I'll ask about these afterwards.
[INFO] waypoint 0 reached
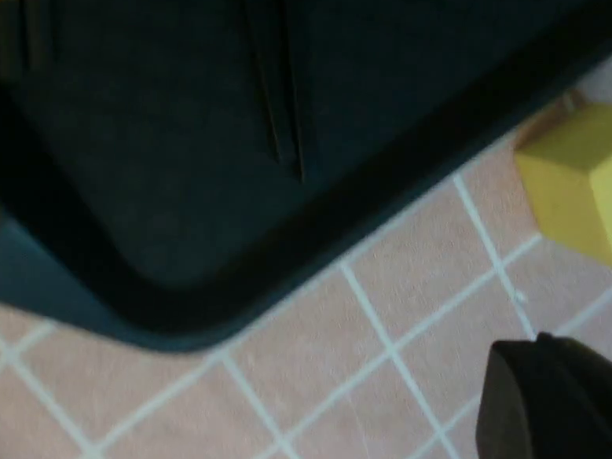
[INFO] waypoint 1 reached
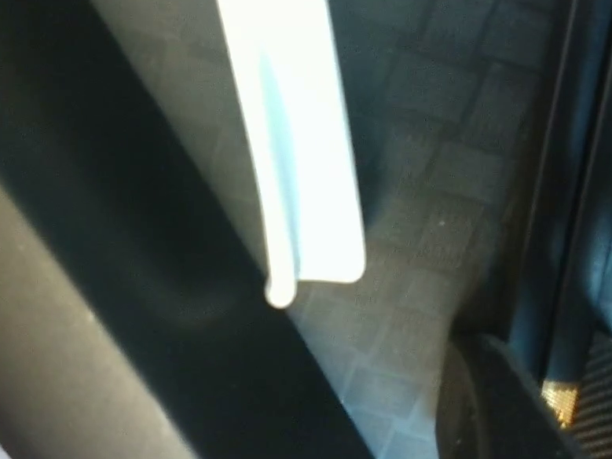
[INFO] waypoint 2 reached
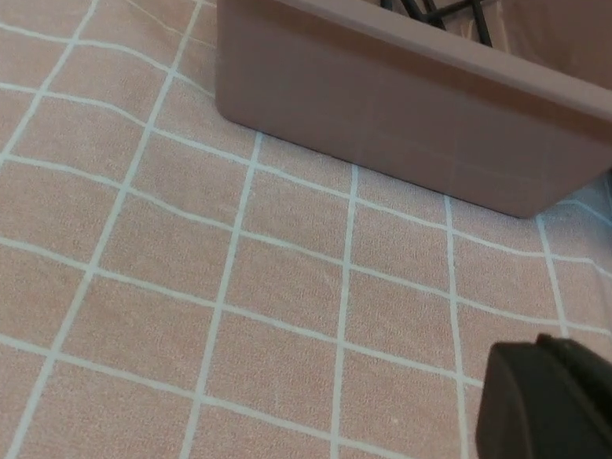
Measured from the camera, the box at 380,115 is 29.6 centimeters away.
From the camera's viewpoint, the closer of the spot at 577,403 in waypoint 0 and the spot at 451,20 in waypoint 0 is the spot at 577,403 in waypoint 0.
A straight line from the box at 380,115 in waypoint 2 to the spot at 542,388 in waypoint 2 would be 20.5 centimeters long.
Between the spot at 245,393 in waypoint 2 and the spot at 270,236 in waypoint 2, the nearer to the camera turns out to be the spot at 245,393 in waypoint 2.
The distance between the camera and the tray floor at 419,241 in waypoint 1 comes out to 11.5 centimeters.
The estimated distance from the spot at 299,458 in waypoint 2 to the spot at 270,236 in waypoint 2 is 9.1 centimeters.
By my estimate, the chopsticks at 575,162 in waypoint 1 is 10.2 centimeters from the camera.
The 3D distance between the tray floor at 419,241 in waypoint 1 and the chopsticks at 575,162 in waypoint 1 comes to 2.6 centimeters.
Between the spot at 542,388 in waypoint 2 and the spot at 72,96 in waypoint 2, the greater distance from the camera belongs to the spot at 72,96 in waypoint 2.
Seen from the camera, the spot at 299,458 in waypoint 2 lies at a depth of 22.8 centimeters.
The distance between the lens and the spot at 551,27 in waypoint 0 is 24.4 centimeters.
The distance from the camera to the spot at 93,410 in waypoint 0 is 21.8 centimeters.
